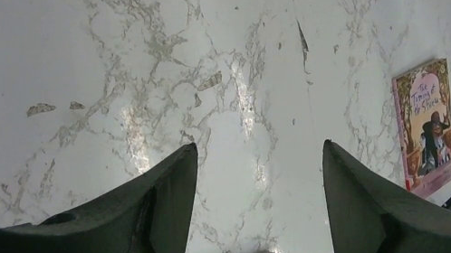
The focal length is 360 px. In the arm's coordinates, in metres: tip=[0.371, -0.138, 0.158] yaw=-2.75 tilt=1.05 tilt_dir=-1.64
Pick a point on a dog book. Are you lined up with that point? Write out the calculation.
Dog book: pixel (422, 91)
Going straight down, the gripper lands at: (142, 133)
Offset right in the picture ≈ 0.407 m
Offset up in the picture ≈ 0.044 m
Picture right, in the arm's axes = (cos(yaw), sin(yaw)) = (cos(-2.75), sin(-2.75)) = (-0.924, -0.382)
Picture up, in the arm's axes = (-sin(yaw), cos(yaw)) = (0.382, -0.924)
Move = offset right * picture right + offset up * picture up = 0.407 * (-0.924, -0.382) + 0.044 * (0.382, -0.924) = (-0.359, -0.196) m
Target = tip + move = (0.371, -0.138) + (-0.359, -0.196) = (0.012, -0.334) m
Length of the move = sqrt((-0.359)^2 + (-0.196)^2) = 0.409 m
Lined up (within 0.02 m)? 0.409 >= 0.02, so no
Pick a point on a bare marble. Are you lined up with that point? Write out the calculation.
Bare marble: pixel (243, 23)
Going straight down, the gripper lands at: (142, 133)
Offset right in the picture ≈ 0.090 m
Offset up in the picture ≈ 0.096 m
Picture right, in the arm's axes = (cos(yaw), sin(yaw)) = (cos(-2.75), sin(-2.75)) = (-0.924, -0.382)
Picture up, in the arm's axes = (-sin(yaw), cos(yaw)) = (0.382, -0.924)
Move = offset right * picture right + offset up * picture up = 0.090 * (-0.924, -0.382) + 0.096 * (0.382, -0.924) = (-0.046, -0.123) m
Target = tip + move = (0.371, -0.138) + (-0.046, -0.123) = (0.325, -0.261) m
Length of the move = sqrt((-0.046)^2 + (-0.123)^2) = 0.131 m
Lined up (within 0.02 m)? 0.131 >= 0.02, so no
